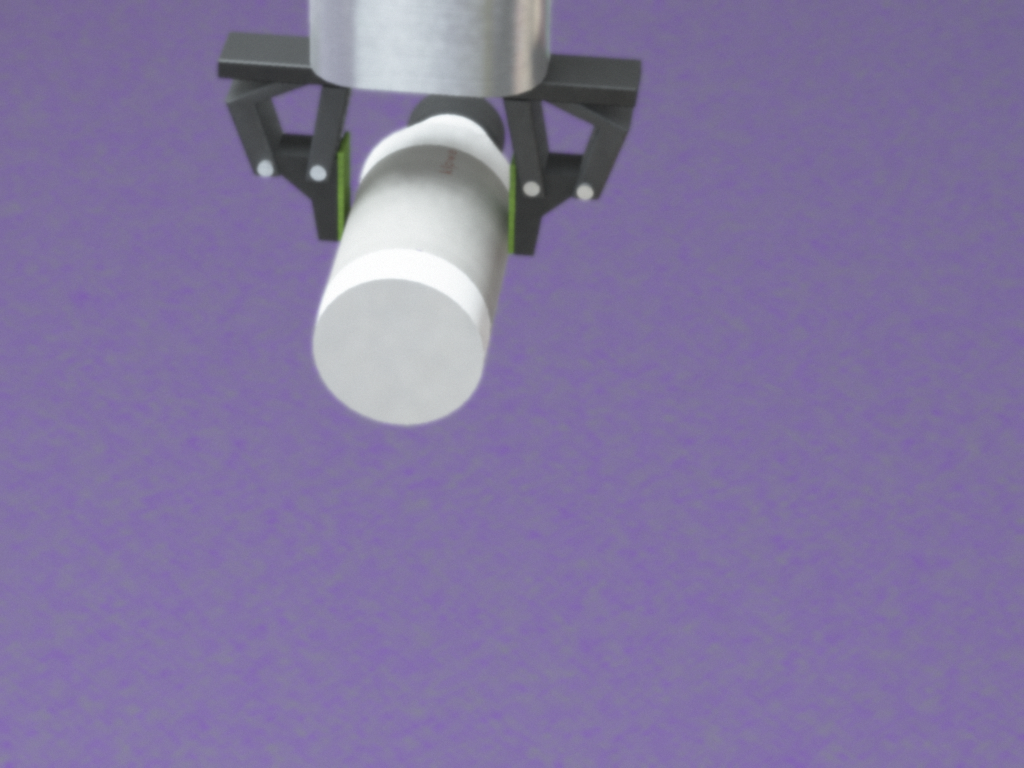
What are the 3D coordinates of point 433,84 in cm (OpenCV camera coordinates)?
(-2.1, -8.2, 96.4)

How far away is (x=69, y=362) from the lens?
290.5 cm

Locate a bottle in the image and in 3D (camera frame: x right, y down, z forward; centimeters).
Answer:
(419,266), at (-2.5, -3.2, 95.5)

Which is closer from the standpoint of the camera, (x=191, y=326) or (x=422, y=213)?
(x=422, y=213)

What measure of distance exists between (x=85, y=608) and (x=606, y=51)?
38.77 inches

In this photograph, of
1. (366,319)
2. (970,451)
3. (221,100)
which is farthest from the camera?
(221,100)

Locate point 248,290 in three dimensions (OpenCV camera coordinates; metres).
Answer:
(-0.223, -0.079, 3.001)

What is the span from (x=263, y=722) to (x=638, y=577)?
0.32 meters

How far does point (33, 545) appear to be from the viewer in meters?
2.69

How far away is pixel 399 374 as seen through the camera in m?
0.96

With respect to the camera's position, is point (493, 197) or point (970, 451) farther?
point (970, 451)

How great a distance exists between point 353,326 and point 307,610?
166.9 cm

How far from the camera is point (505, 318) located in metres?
2.96

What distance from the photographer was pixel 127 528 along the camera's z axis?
2703 mm

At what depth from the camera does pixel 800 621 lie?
8.530 ft

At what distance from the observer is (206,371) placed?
9.490 ft

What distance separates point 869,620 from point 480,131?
1.61 meters

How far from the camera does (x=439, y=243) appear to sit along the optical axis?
0.97m
